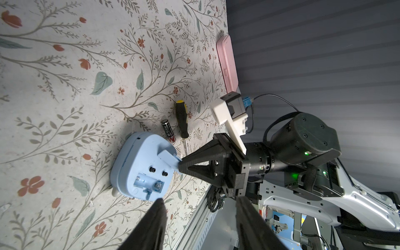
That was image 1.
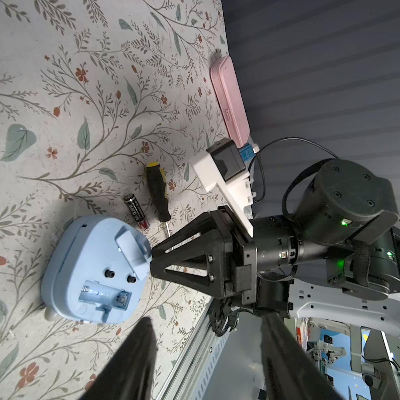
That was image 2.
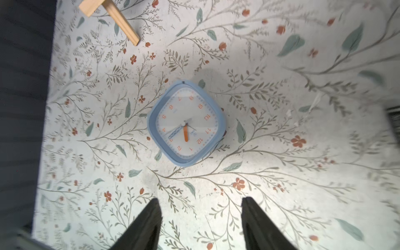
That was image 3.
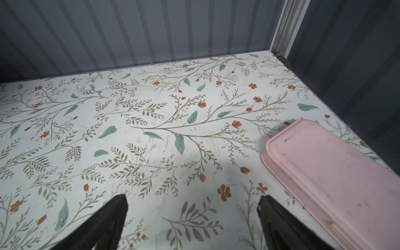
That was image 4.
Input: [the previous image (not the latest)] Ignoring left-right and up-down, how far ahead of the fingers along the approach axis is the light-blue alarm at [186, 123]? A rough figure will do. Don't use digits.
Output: Thirteen centimetres.
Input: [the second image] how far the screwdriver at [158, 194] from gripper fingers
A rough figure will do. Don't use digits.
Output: Twenty-three centimetres.
